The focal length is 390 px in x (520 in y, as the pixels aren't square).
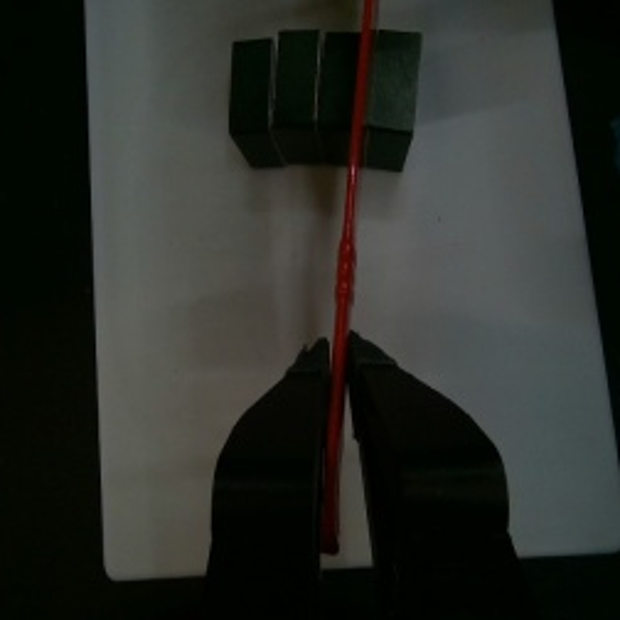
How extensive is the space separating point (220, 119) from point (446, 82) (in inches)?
5.17

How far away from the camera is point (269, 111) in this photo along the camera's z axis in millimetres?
176

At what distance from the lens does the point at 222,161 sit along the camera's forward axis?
0.755 ft

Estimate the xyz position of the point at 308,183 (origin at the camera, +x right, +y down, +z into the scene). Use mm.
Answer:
(-1, -53, 216)

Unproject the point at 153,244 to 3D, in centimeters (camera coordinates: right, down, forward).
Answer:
(-9.6, -3.0, 23.5)

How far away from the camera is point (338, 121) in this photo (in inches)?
6.70

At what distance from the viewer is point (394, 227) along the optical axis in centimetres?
20.5

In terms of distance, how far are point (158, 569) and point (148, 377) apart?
0.081m

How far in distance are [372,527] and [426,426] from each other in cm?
3.8

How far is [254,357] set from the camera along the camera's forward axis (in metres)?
0.216

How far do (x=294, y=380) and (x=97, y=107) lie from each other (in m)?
0.226

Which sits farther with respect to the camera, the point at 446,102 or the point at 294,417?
the point at 446,102

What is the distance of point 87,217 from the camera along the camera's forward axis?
0.247 m

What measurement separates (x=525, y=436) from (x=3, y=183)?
1.120 ft

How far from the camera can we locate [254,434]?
0.082 m

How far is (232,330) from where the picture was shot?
8.65 inches

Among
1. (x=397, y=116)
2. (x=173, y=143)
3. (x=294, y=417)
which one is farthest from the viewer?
(x=173, y=143)

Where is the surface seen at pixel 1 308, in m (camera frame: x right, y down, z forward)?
(-0.205, -0.001, 0.253)

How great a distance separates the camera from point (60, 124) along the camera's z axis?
0.257 metres

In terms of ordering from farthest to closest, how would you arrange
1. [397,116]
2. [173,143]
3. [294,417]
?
[173,143]
[397,116]
[294,417]

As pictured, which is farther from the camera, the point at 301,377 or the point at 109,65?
the point at 109,65

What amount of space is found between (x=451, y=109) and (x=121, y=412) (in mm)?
228
